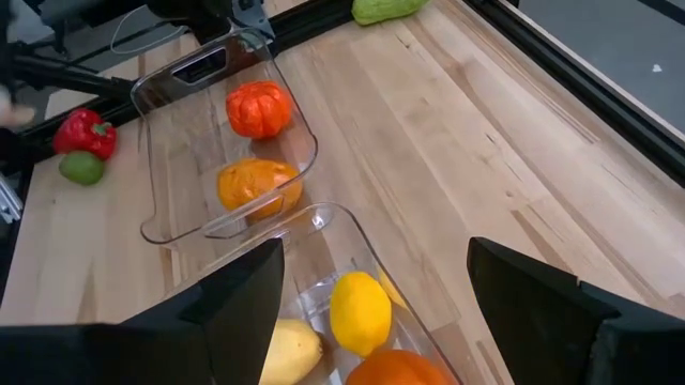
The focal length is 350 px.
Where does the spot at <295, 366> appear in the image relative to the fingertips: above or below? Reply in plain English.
In the image, the spot at <295, 366> is below the fingertips.
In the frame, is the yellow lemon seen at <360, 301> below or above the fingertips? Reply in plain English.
In the frame, the yellow lemon seen at <360, 301> is below the fingertips.
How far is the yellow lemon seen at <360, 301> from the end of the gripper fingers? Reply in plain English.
Distance from the fingertips to the yellow lemon seen at <360, 301>: 184 mm.
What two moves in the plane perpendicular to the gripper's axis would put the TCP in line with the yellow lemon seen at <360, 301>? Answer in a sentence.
It's 2 mm left and 123 mm down.
